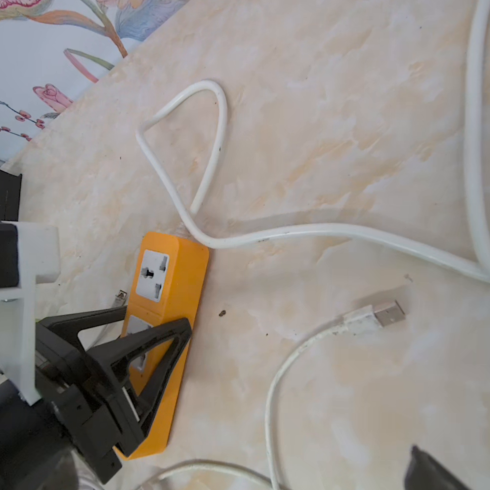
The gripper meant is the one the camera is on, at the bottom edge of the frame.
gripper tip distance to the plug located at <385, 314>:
12.4 cm
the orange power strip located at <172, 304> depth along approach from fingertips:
14.4 cm
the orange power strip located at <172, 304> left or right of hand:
Left
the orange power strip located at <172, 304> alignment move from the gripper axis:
Left by 5.1 cm / down by 3.0 cm
